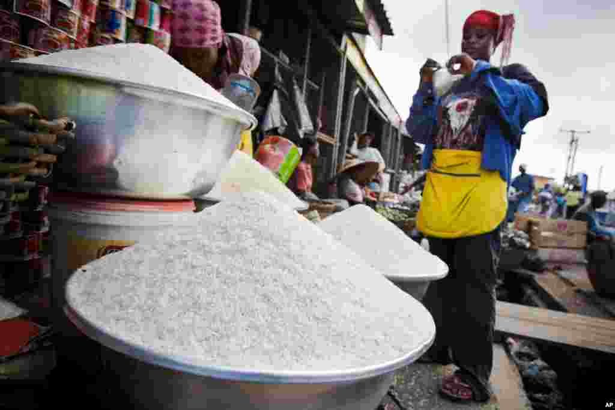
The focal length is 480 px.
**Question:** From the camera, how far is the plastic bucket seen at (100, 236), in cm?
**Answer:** The plastic bucket seen at (100, 236) has a depth from the camera of 116.8 centimeters.

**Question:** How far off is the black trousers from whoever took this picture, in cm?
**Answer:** From the lens, the black trousers is about 184.0 centimeters away.

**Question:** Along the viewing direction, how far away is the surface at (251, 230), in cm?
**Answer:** From the viewpoint of this photo, the surface at (251, 230) is 106.3 centimeters away.

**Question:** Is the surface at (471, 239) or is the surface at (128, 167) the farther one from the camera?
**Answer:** Between the surface at (471, 239) and the surface at (128, 167), the greater distance from the camera belongs to the surface at (471, 239).

